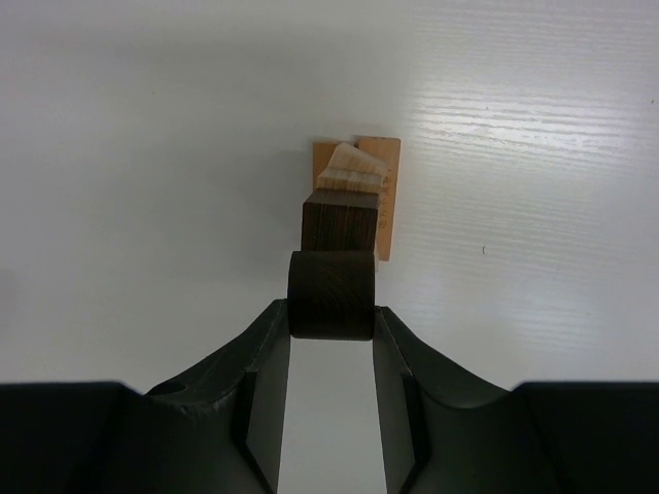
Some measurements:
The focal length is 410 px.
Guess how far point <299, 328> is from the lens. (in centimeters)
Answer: 14.4 cm
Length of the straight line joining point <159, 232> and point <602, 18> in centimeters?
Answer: 29.8 cm
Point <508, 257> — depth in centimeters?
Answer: 26.3 cm
